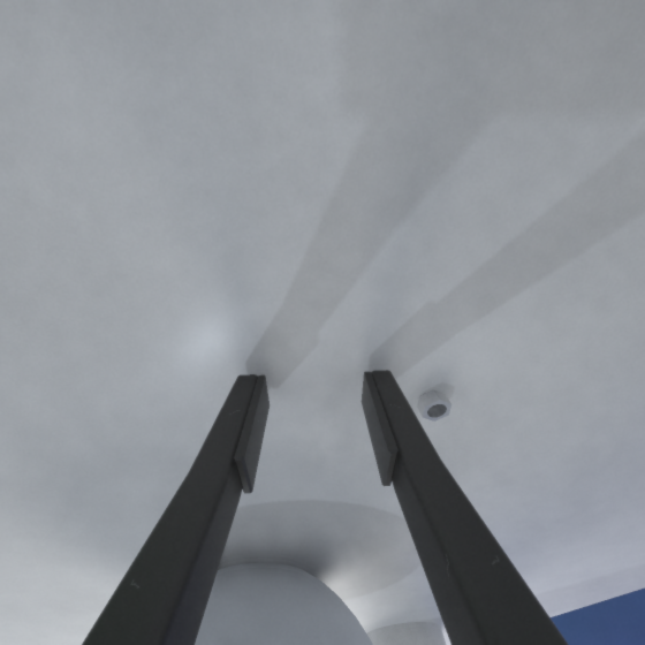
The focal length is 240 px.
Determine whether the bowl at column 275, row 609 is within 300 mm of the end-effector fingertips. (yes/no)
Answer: Yes.
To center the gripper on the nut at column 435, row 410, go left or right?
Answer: Right.
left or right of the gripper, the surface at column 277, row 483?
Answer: Left.
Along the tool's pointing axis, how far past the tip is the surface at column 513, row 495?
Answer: ~0.008 m.
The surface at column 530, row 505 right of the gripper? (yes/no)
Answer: Yes.
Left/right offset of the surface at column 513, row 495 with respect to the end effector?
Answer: Right: 0.106 m.
